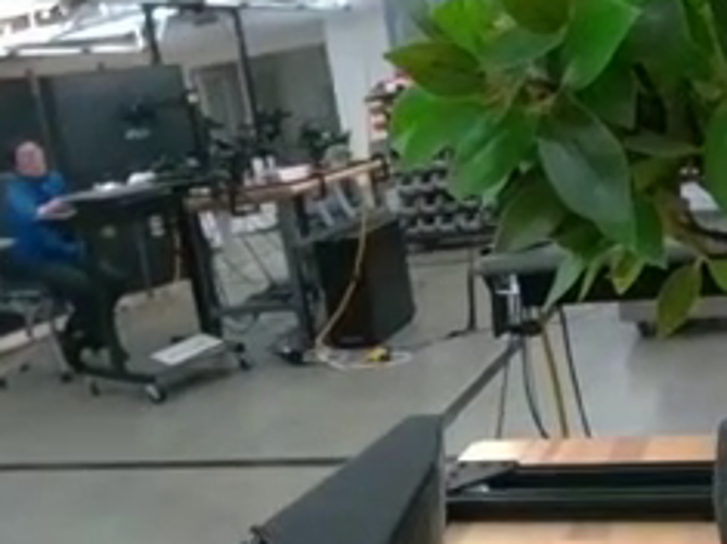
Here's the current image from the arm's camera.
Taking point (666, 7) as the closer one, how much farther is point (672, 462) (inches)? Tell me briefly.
Relative to point (666, 7), point (672, 462) is further back by 26.6 in.
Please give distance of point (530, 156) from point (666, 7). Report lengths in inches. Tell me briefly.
A string stretched from point (530, 156) to point (666, 7) would measure 2.3 in.
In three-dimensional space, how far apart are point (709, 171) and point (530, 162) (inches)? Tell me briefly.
Point (709, 171) and point (530, 162) are 2.2 in apart.
